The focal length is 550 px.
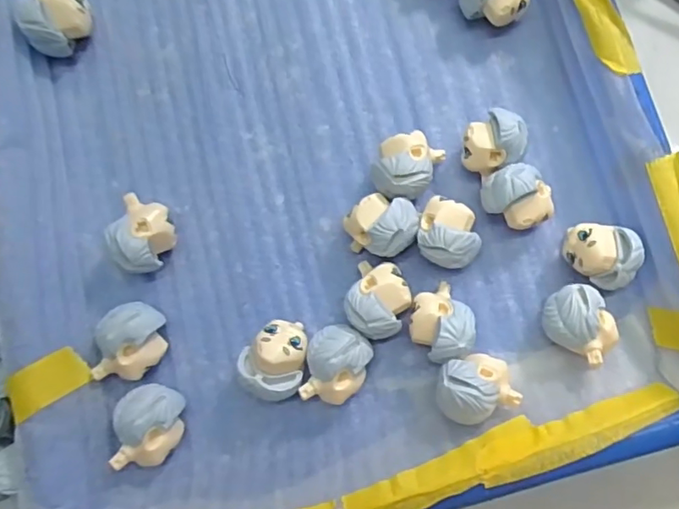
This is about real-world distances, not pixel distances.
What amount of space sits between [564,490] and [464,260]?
9.7 centimetres

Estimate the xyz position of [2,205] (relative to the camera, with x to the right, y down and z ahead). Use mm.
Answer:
(-120, -19, 222)

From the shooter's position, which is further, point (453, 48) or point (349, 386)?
point (453, 48)

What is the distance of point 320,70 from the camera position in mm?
233

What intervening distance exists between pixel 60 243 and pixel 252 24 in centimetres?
11.7

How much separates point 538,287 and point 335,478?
10.4 cm

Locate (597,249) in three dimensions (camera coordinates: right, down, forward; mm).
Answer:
(95, -2, 189)

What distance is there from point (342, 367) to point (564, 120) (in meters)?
0.134

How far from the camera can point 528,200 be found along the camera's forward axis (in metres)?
0.199

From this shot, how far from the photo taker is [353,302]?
0.663 feet

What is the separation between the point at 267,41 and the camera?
0.238 metres

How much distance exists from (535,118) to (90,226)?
7.38 inches

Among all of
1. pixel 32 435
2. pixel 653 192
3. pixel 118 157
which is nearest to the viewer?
pixel 653 192

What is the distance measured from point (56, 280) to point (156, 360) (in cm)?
4.7

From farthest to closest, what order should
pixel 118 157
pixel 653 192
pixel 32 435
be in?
pixel 118 157
pixel 32 435
pixel 653 192

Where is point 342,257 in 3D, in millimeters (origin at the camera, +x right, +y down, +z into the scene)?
(2, 1, 223)

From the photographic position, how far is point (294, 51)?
236 millimetres

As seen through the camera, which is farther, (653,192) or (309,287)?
(309,287)

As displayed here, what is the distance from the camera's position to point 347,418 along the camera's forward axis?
0.713 ft

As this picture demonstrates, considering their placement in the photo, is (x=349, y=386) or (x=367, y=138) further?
(x=367, y=138)

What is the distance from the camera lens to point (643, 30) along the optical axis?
0.718 feet

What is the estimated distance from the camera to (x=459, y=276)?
21.8cm

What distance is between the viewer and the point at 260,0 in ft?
0.793
